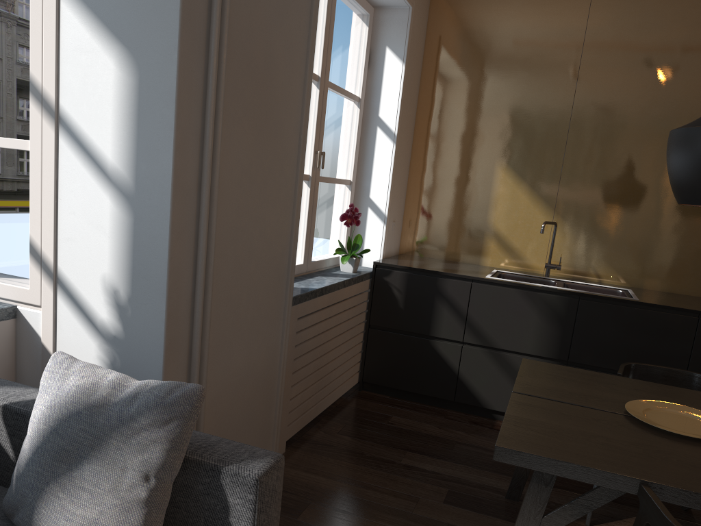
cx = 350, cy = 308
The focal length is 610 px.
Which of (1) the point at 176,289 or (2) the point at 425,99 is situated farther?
(2) the point at 425,99

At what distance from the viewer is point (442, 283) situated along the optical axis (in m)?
3.80

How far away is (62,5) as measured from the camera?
1.90 meters

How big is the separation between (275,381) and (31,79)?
5.08 feet

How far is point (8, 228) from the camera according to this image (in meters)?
43.0

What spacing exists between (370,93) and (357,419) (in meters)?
2.12

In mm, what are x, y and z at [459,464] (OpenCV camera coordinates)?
(569, 810, 3155)

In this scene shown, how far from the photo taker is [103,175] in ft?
6.37

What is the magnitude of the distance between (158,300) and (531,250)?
3.01 m

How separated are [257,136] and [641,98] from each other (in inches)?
111

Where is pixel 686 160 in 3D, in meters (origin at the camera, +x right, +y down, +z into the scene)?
(1.03, -0.45, 1.85)

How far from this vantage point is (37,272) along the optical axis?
2091mm

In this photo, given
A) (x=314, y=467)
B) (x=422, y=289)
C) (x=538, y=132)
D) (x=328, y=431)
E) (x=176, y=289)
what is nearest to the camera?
(x=176, y=289)

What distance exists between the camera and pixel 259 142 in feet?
7.60

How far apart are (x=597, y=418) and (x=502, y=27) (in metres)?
3.08

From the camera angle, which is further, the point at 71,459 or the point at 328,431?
the point at 328,431

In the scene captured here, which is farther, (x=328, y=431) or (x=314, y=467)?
(x=328, y=431)

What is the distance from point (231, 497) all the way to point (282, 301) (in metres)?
1.36

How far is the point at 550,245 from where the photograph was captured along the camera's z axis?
4.21 m

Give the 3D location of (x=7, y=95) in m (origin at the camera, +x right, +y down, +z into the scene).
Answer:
(-26.59, -16.49, 46.89)

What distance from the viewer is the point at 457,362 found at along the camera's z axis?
3.84m

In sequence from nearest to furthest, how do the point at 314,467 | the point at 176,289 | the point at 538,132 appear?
the point at 176,289 → the point at 314,467 → the point at 538,132

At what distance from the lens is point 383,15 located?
3.89m
